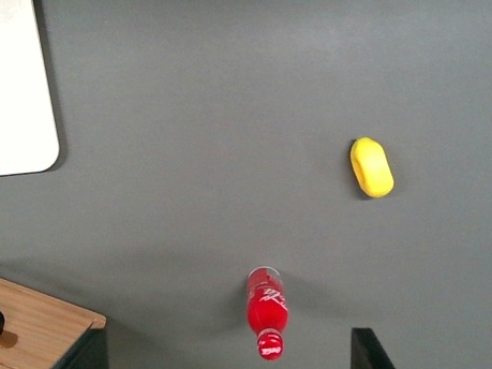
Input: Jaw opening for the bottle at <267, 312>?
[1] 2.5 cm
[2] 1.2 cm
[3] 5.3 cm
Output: [3]
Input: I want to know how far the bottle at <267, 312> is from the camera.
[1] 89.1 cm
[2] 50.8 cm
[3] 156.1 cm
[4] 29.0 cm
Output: [2]
